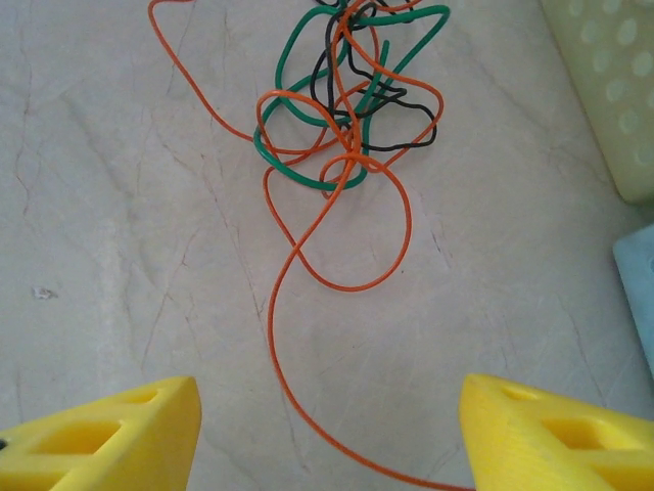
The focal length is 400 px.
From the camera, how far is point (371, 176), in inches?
7.0
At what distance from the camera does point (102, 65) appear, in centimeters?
19.4
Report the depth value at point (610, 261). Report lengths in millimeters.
167
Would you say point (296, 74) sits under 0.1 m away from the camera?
nope
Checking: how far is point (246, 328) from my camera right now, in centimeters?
16.2
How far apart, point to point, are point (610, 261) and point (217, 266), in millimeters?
165
